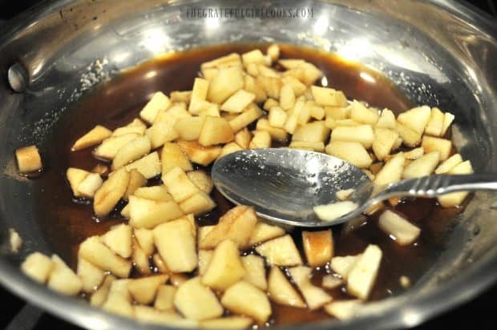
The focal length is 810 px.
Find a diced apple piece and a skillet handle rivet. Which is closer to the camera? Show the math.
Diced apple piece: pixel (232, 227), depth ≈ 30.6 cm
Skillet handle rivet: pixel (18, 78), depth ≈ 36.3 cm
Depths: 30.6 < 36.3
Answer: diced apple piece
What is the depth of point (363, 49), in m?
0.404
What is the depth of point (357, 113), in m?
0.358
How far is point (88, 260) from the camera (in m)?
0.305
